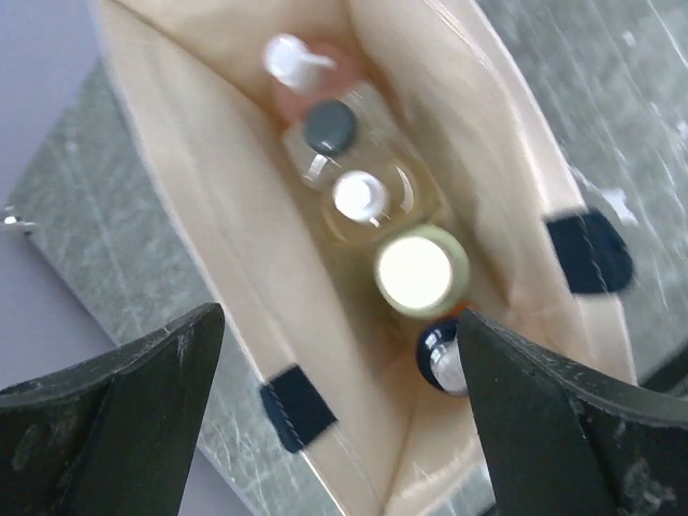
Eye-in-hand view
In this wrist-cam shot, is the green bottle seen at [418, 269] right of the fingers?
Answer: yes
Check the distance from my fingertips to the amber bottle seen at [360, 197]. A rough figure will do.
Answer: approx. 122 mm
The orange bottle seen at [441, 357] - right of the hand or not?
Answer: yes
In gripper-forward terms, how far away is the pink bottle seen at [296, 65] from the tips? A rough figure will do.
Answer: approx. 210 mm
How far must the jaws travel forward to reach the level of the green bottle seen at [418, 269]? A rough figure will do.
Answer: approx. 94 mm
